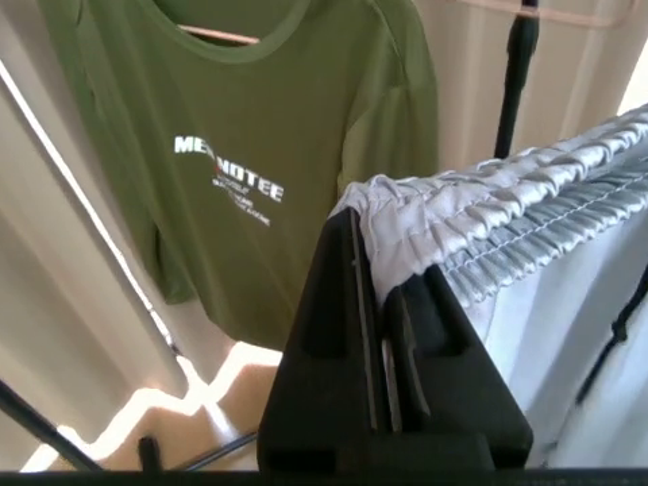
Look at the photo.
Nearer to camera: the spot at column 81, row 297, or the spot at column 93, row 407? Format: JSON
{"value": "spot at column 81, row 297"}
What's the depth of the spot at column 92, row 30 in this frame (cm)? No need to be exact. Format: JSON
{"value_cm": 34}
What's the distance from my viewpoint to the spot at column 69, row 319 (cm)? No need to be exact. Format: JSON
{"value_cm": 76}
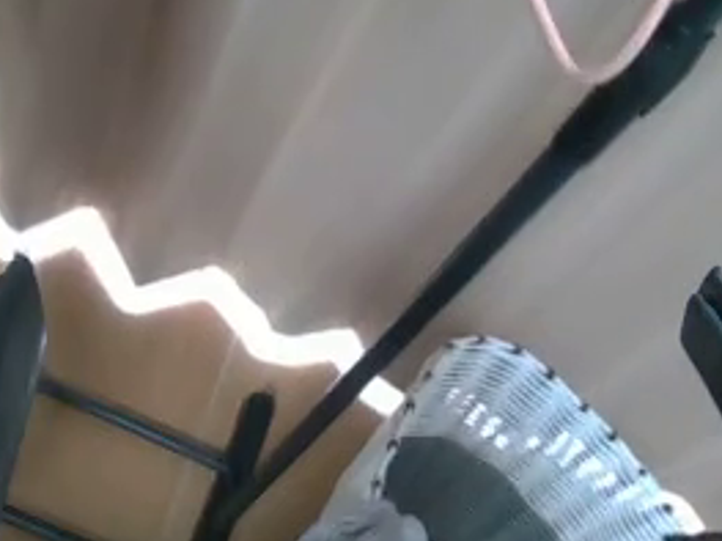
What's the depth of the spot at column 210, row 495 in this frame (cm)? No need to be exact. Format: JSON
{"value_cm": 101}
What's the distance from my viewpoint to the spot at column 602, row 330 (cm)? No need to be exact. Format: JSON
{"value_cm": 103}
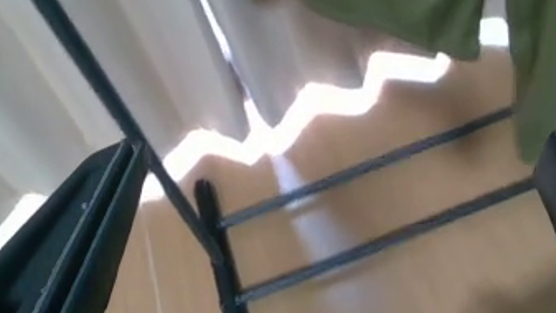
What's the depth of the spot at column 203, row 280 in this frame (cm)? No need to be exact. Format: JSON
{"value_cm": 91}
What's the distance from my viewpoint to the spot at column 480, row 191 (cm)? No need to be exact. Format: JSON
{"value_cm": 89}
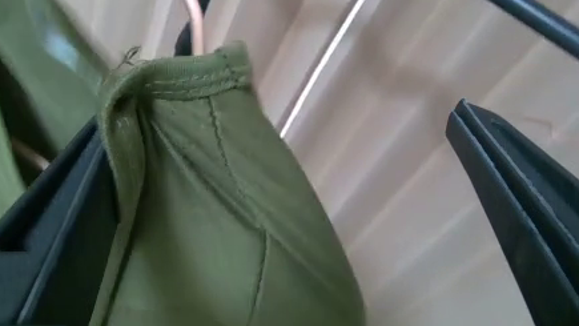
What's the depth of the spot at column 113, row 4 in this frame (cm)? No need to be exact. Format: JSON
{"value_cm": 85}
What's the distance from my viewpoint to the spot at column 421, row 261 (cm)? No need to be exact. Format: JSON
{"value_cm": 87}
